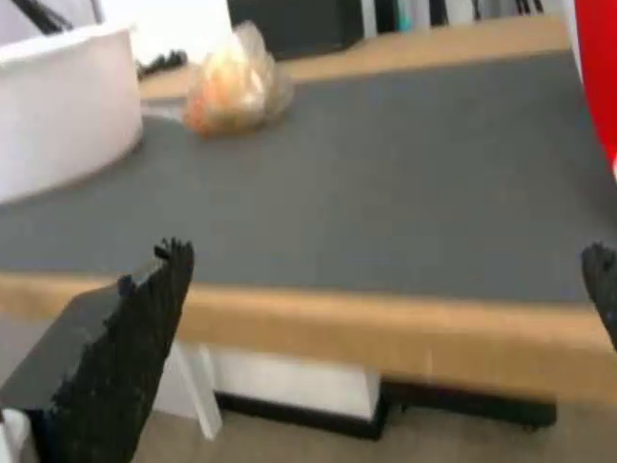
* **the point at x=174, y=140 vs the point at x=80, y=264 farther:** The point at x=174, y=140
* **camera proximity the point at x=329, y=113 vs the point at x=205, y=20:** The point at x=329, y=113
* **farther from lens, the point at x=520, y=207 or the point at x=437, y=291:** The point at x=520, y=207
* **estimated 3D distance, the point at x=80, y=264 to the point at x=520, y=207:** 0.301 m
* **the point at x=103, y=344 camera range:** 0.088 m
